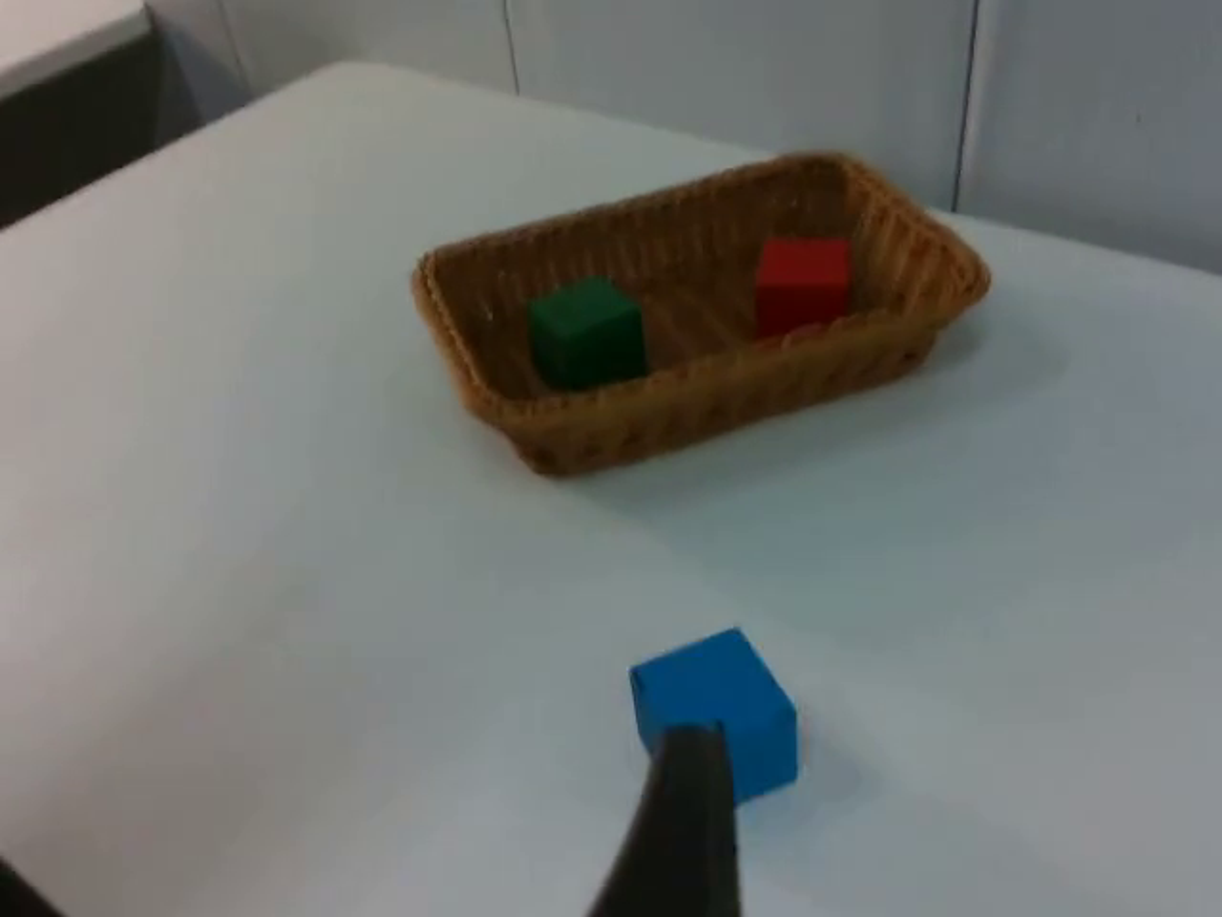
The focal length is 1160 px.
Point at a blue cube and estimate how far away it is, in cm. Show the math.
Position in the image: (711, 682)
Edges: (687, 647), (747, 797)
Apparent span = sqrt((747 - 687)**2 + (797 - 647)**2) = 162 px
Actual span ~ 6.3 cm
Distance = focal length * actual span / apparent span = 1160 * 6.3 / 162 = 45.1 cm
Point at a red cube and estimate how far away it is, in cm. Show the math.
Position in the image: (804, 272)
Edges: (757, 288), (848, 288)
Apparent span = 848 - 757 = 91 px
Actual span ~ 4.9 cm
Distance = focal length * actual span / apparent span = 1160 * 4.9 / 91 = 62.5 cm
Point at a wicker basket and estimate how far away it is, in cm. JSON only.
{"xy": [680, 247], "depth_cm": 73.3}
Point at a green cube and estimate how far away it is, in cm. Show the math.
Position in the image: (587, 329)
Edges: (532, 345), (643, 323)
Apparent span = sqrt((643 - 532)**2 + (345 - 323)**2) = 113 px
Actual span ~ 6.3 cm
Distance = focal length * actual span / apparent span = 1160 * 6.3 / 113 = 64.7 cm
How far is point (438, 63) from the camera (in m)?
1.043
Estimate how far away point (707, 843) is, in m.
0.091
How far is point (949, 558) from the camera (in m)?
0.554
